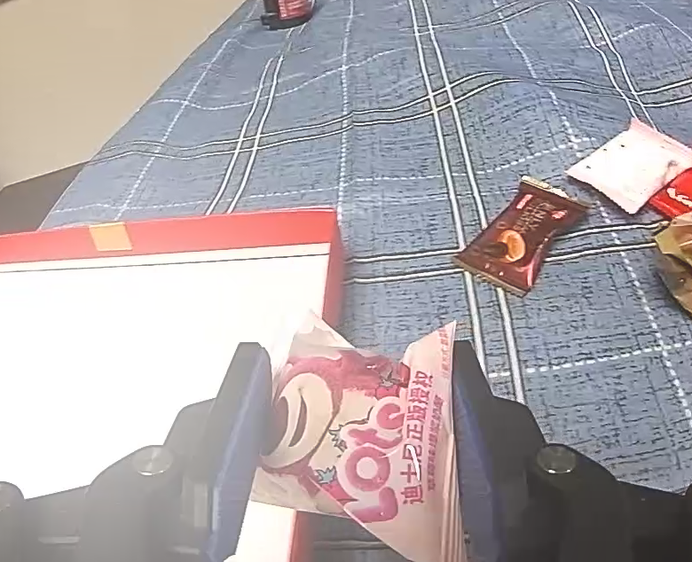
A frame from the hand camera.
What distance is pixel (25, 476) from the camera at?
About 0.21 m.

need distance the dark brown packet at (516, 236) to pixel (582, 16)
About 0.29 m.

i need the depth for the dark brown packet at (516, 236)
About 0.28 m.

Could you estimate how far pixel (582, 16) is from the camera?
About 0.42 m.

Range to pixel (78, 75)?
About 1.51 m.

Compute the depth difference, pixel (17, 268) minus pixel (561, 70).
About -0.06 m.

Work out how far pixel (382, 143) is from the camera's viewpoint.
About 0.37 m.

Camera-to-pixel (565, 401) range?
About 0.21 m.

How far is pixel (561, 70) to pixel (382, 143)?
About 0.16 m.

